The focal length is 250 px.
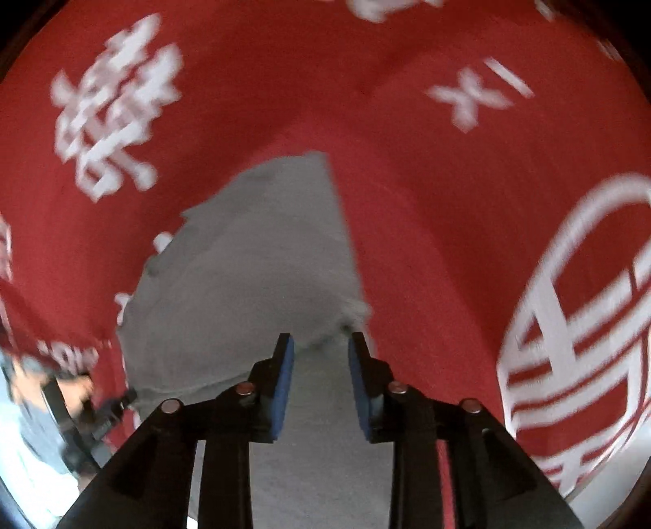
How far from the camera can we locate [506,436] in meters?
0.05

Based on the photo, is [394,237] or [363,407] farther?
[394,237]

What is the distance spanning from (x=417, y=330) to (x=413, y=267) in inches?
1.72

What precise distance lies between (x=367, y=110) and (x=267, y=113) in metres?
0.10

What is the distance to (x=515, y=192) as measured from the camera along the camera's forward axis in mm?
134

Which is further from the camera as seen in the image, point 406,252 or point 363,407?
point 406,252

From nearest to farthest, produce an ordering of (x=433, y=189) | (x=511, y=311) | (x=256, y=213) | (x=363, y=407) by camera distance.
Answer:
1. (x=363, y=407)
2. (x=511, y=311)
3. (x=433, y=189)
4. (x=256, y=213)

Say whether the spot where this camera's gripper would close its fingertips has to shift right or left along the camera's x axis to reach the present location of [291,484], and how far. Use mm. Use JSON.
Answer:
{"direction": "left", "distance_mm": 27}

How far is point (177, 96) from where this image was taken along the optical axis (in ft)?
0.53

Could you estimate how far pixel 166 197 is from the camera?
0.25 m

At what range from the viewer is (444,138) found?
167 mm

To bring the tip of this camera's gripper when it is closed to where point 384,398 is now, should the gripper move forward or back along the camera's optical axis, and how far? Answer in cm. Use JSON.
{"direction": "back", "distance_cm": 5.5}

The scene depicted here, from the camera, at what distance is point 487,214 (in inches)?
5.82

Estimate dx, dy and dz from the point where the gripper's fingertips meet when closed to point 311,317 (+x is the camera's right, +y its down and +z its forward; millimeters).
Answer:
(-9, -8, 44)

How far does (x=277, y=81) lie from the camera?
0.19 metres

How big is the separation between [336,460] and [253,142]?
0.997ft

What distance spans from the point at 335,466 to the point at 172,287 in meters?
0.27

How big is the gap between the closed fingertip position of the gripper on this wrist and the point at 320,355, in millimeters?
39

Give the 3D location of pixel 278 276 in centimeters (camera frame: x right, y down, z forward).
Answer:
(-3.5, -0.1, 19.6)

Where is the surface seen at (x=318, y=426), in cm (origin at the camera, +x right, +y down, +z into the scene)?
(-0.3, 10.5, 15.5)

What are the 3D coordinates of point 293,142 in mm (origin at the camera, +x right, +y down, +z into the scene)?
(-31, -142, 238)

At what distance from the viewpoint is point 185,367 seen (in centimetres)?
23.3

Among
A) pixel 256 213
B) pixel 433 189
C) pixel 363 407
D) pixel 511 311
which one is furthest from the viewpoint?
pixel 256 213

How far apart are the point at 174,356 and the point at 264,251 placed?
0.572ft

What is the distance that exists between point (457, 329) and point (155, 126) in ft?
1.04

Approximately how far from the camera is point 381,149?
200mm
